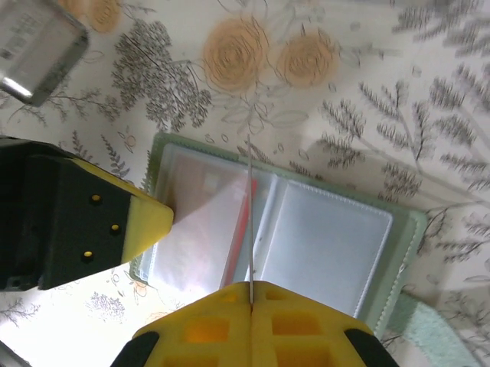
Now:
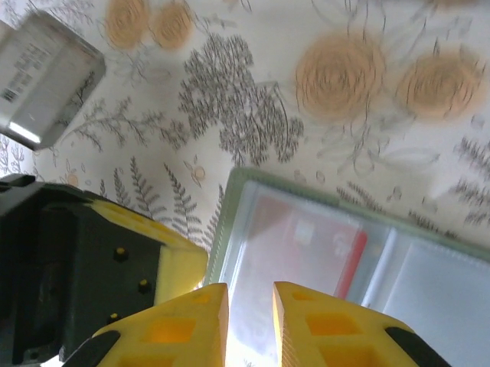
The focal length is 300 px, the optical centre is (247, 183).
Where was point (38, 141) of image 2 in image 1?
moved
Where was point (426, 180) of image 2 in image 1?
[300, 135]
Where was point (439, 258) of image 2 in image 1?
[307, 194]
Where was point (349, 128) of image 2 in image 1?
[244, 97]
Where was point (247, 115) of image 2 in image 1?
[167, 88]
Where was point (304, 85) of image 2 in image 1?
[210, 62]
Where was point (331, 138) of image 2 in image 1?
[232, 105]
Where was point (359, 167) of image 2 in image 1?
[253, 127]
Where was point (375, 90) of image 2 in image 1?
[262, 65]
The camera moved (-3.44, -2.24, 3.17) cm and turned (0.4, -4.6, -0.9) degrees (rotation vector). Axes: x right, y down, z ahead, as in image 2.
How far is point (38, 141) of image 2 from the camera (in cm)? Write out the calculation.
Same point in image 1: it moved, so can't triangulate
Depth ≈ 9.9 cm
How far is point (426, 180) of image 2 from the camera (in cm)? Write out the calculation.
Same point in image 1: (300, 135)
Lens distortion: small
Corrected for the turn = (300, 135) rotated by (-0.4, 4.6, 0.9) degrees = (326, 137)
Disparity in x = 326 − 426 = -100 px
Pixels from centre = 326 − 247 = 79 px
Depth = (focal length × move right − pixels from centre × move ahead) / disparity = (300 × (-3.44) − 79 × 3.17) / (-100) = (-1032 − 250.43) / (-100) = -1282.43 / (-100) = 12.8 cm
